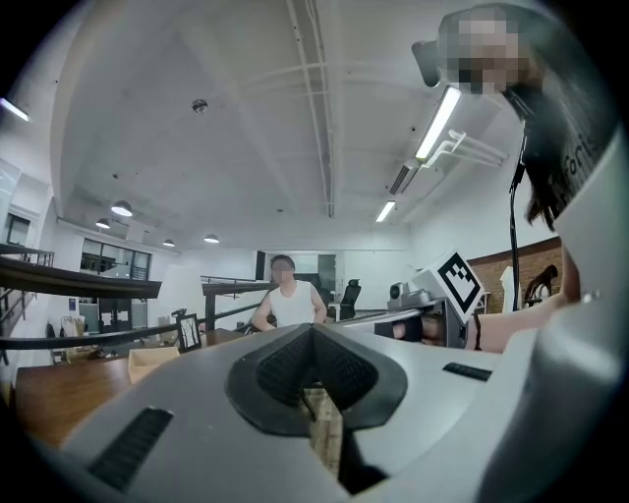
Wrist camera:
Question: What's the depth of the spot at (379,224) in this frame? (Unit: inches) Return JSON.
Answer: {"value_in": 189.1}

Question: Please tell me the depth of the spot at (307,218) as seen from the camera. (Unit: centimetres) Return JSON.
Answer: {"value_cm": 510.8}

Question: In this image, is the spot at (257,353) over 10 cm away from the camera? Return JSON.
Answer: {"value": false}

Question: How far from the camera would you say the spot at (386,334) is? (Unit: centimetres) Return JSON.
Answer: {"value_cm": 11.7}

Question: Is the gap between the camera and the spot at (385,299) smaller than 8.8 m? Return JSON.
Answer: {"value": true}

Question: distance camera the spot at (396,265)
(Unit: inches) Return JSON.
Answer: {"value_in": 179.6}

